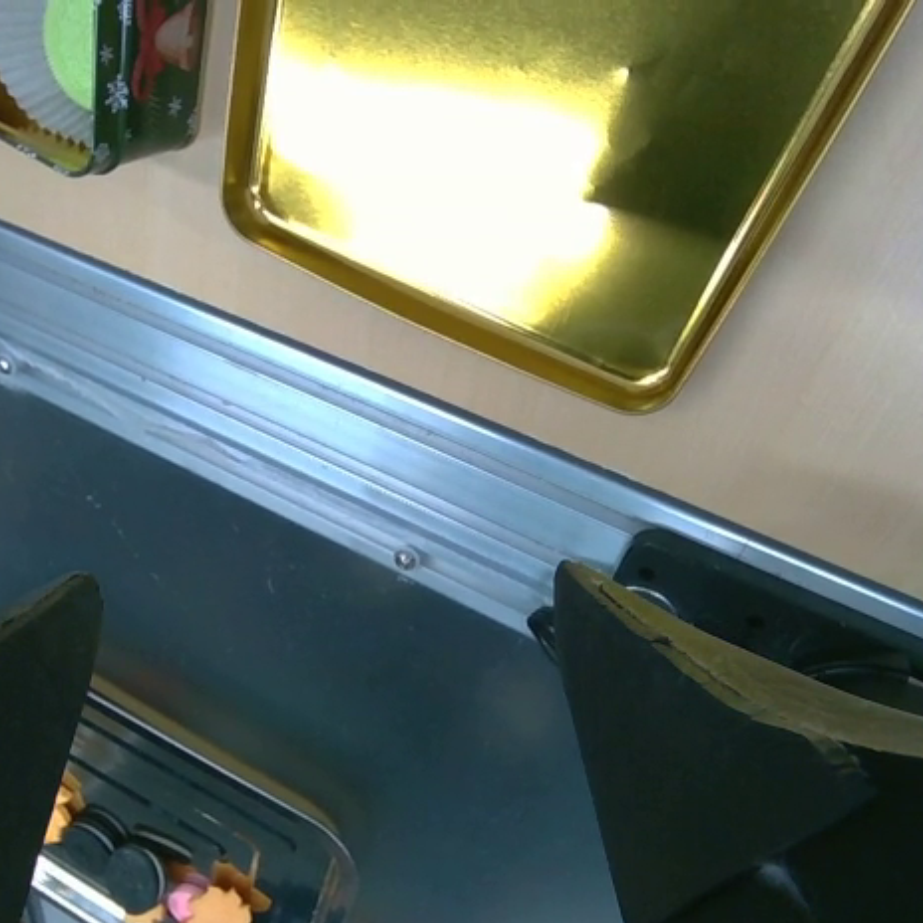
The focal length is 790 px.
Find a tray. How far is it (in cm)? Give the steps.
Position in the image: (553, 180)
Edges: (225, 205), (788, 205)
Apparent size = 788 − 225 = 563 px
True size ≈ 18.7 cm
Depth = focal length × true size / apparent size = 790 × 18.7 / 563 = 26.2 cm
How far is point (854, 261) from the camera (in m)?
0.216
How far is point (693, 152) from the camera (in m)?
0.221
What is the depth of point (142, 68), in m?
0.252
